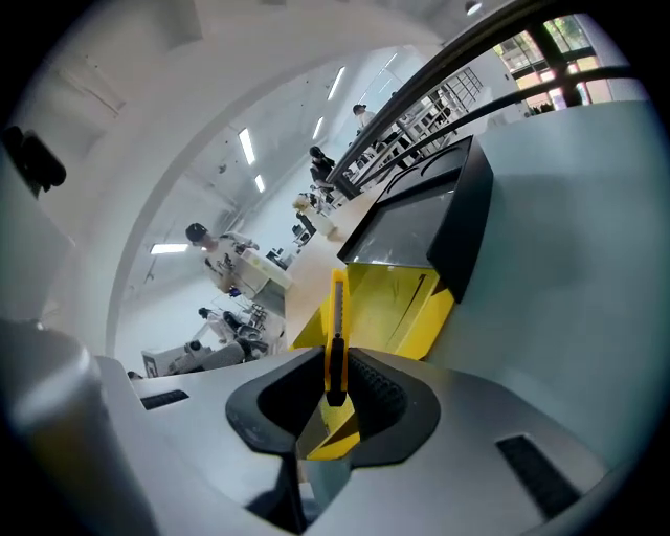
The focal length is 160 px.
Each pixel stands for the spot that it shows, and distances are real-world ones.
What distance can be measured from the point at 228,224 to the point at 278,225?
1646 millimetres

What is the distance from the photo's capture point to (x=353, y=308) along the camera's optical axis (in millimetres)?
273

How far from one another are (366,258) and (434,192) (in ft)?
0.437

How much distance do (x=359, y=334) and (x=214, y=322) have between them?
9.746 feet

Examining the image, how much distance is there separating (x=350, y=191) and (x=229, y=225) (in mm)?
4526

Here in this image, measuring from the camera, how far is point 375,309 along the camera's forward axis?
0.224 metres

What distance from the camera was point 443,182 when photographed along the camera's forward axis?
170mm

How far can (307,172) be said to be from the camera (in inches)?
162.55

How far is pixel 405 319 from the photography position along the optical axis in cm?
17.1

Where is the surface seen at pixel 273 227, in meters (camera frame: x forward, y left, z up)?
(4.270, 1.775, 1.238)

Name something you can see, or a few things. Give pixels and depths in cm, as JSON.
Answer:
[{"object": "knife", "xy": [336, 314], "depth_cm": 10.7}, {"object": "box", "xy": [419, 224], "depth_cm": 17.0}]

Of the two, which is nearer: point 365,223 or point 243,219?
point 365,223

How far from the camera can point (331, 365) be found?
9.5 centimetres

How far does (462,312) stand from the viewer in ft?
0.423

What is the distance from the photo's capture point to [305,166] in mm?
4113

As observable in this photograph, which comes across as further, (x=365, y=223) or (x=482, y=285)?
(x=365, y=223)

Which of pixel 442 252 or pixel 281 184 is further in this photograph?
pixel 281 184

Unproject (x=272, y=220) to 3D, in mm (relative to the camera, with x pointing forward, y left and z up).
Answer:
(4244, 1809, 1452)
